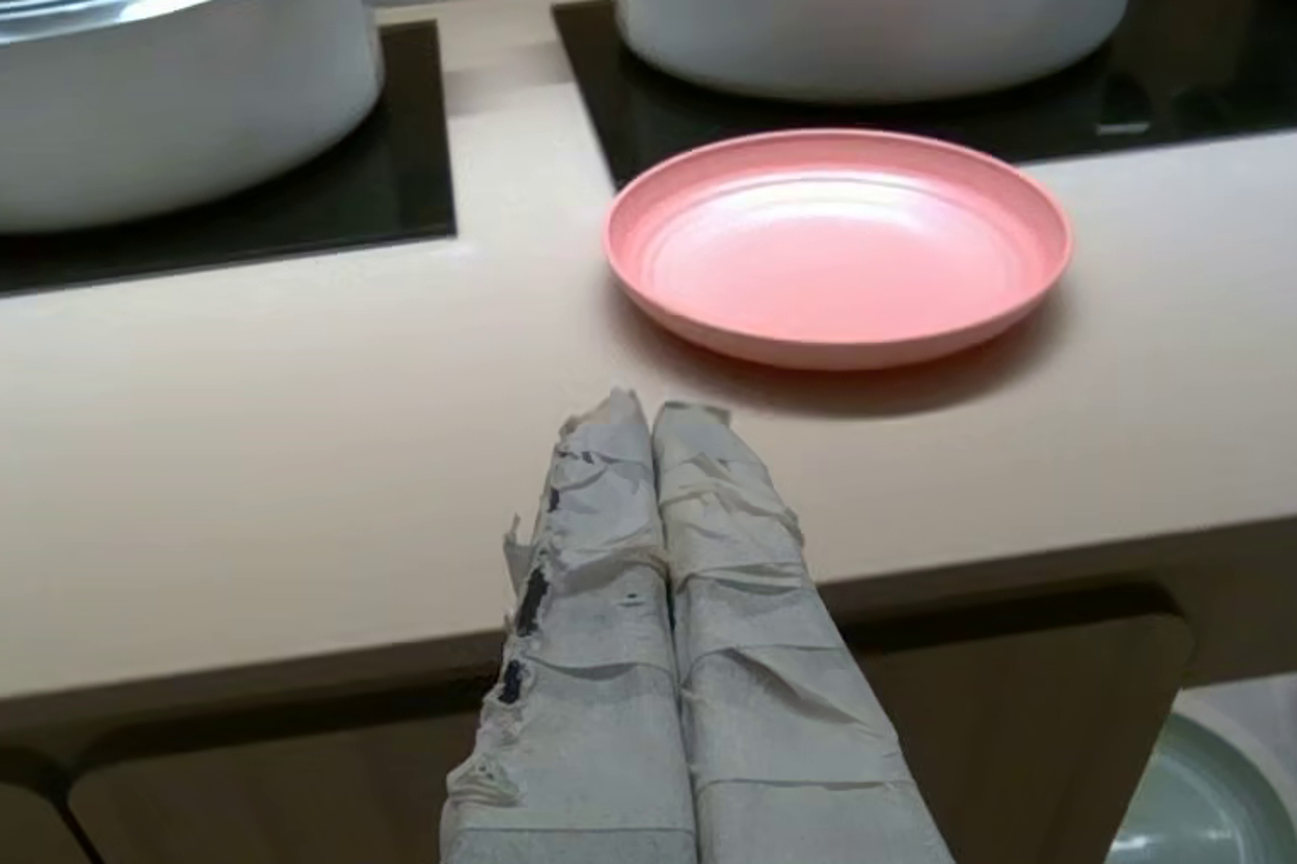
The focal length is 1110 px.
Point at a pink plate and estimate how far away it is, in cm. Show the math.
Position in the image: (817, 247)
Opposite edges: (607, 249), (1071, 249)
Size in the image = 1071 − 607 = 464 px
Actual size ≈ 19.2 cm
Depth = focal length × actual size ÷ size in the image = 1110 × 19.2 ÷ 464 = 45.9 cm
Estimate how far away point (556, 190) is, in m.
0.586
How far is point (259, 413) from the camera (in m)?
0.454
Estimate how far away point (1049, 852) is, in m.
0.476
